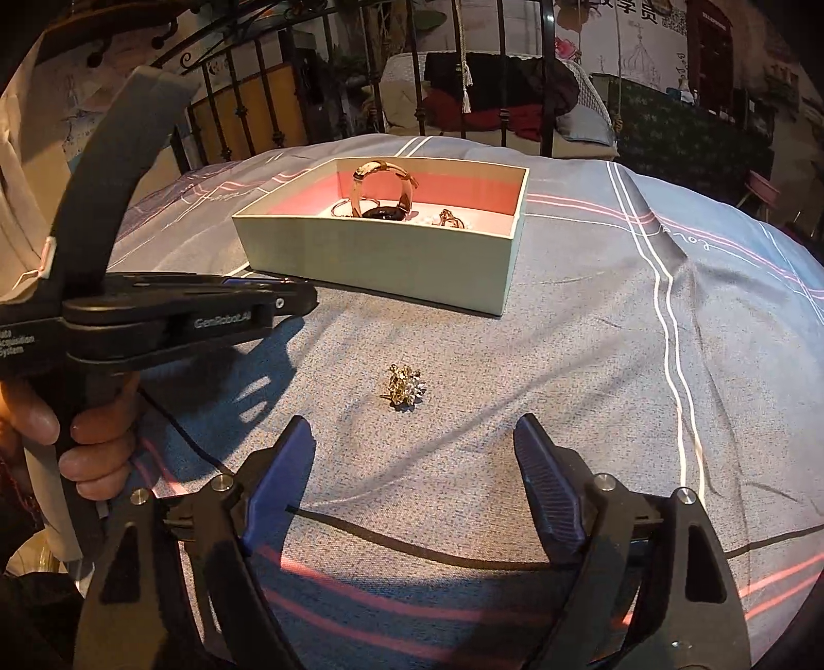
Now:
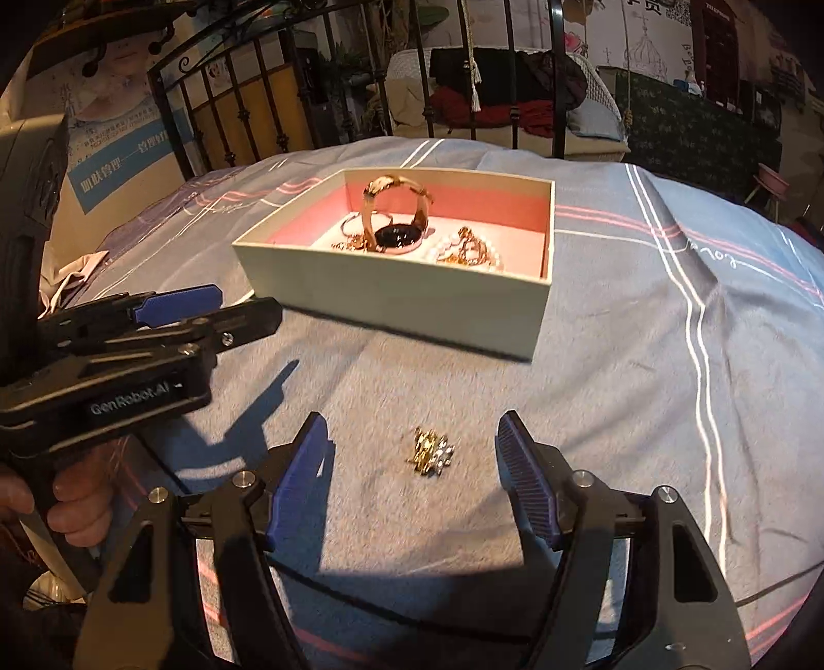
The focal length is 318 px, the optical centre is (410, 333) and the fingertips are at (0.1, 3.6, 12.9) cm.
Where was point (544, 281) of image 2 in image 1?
[508, 236]
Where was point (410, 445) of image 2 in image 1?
[385, 382]
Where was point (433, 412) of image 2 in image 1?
[408, 354]
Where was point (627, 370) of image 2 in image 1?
[592, 325]
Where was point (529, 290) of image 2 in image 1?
[494, 245]
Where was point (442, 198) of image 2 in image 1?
[425, 184]
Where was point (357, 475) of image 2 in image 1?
[334, 409]
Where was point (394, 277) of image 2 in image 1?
[377, 238]
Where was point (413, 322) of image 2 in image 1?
[393, 284]
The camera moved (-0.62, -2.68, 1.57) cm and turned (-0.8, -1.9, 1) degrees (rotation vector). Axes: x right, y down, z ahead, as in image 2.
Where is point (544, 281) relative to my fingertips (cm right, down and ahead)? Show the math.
Same point in image 1: (508, 236)
Lens distortion: small
Without the rotation = (508, 236) rotated by (0.8, 1.9, -1) degrees = (518, 228)
Parallax in y = 228 - 281 = -53 px
Pixels from centre = 228 - 333 = -105 px
Depth = (focal length × move down - pixels from centre × move ahead) / parallax = (318 × (-2.68) - (-105) × 1.57) / (-53) = (-852.24 - (-164.85)) / (-53) = -687.39 / (-53) = 13.0 cm
Right of the camera ≈ 5.9 cm
Down from the camera ≈ -2.3 cm
From the fingertips = (right, down, depth) - fingertips = (5.9, -2.3, 13.0) - (0.1, 3.6, 12.9) = (5.8, -5.9, 0.1) cm
Between the fingers? no
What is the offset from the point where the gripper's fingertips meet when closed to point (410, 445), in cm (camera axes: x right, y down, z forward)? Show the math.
Same point in image 1: (385, 382)
Lens distortion: small
Without the rotation = (385, 382) rotated by (0.8, 1.9, -1) degrees = (396, 378)
Parallax in y = 378 - 445 = -67 px
Pixels from centre = 378 - 333 = 45 px
Depth = (focal length × move down - pixels from centre × move ahead) / parallax = (318 × (-2.68) - 45 × 1.57) / (-67) = (-852.24 - 70.65) / (-67) = -922.89 / (-67) = 13.8 cm
Right of the camera ≈ 0.0 cm
Down from the camera ≈ 5.1 cm
From the fingertips = (right, down, depth) - fingertips = (0.0, 5.1, 13.8) - (0.1, 3.6, 12.9) = (-0.1, 1.5, 0.9) cm
Between the fingers? maybe
